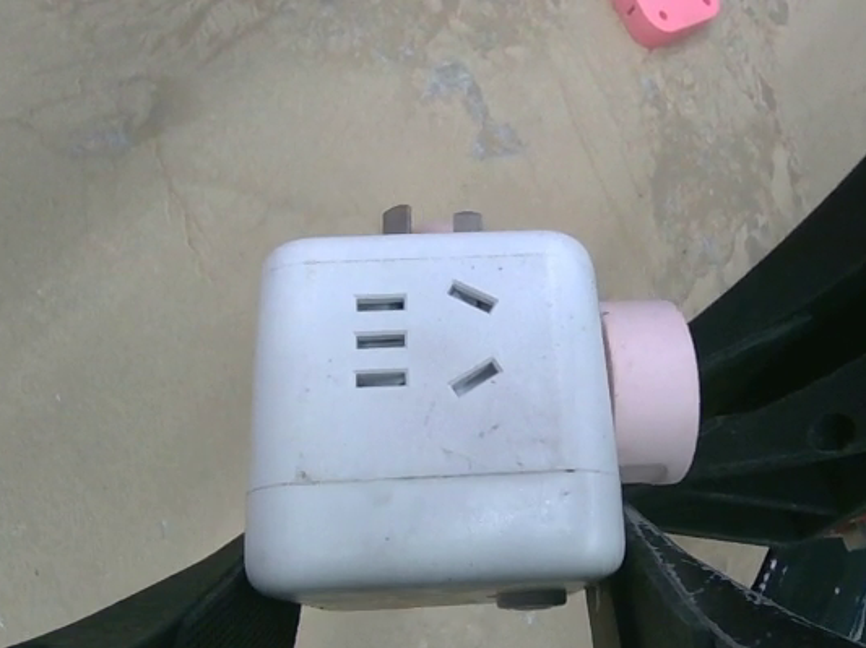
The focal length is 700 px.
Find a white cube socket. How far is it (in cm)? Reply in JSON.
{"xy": [436, 486], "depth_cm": 9.8}
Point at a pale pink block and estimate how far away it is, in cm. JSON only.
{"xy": [650, 353], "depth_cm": 12.0}
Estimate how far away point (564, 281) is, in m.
0.110
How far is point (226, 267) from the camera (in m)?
0.280
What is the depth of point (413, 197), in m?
0.321
